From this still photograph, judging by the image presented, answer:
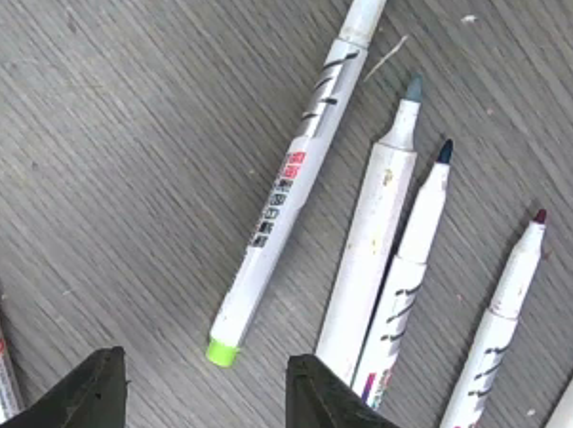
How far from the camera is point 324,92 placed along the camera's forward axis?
0.684ft

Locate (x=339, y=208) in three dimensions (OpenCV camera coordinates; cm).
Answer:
(1.5, -0.1, 22.5)

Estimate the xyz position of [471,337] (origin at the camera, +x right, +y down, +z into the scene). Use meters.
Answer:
(0.057, 0.039, 0.238)

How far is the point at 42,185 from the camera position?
0.706ft

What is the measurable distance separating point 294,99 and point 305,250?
0.146 feet

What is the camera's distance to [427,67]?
0.219m

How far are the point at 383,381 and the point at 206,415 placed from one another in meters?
0.057

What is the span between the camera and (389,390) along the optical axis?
0.239 metres

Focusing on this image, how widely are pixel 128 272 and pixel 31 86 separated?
0.199ft

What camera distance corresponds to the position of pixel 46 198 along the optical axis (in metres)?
0.216

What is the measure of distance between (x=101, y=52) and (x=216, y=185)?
0.162 feet

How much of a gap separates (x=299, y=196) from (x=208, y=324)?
0.050m

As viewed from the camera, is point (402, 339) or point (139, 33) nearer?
point (139, 33)

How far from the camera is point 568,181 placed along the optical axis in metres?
0.229

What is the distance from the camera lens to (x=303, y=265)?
8.96 inches

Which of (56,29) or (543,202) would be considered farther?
(543,202)

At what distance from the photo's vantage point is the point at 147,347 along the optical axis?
229mm

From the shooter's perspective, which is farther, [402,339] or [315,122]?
[402,339]

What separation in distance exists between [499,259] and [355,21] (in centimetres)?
8.4

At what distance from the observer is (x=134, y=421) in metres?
0.234

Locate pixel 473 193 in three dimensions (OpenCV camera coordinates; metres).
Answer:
(0.054, -0.006, 0.228)
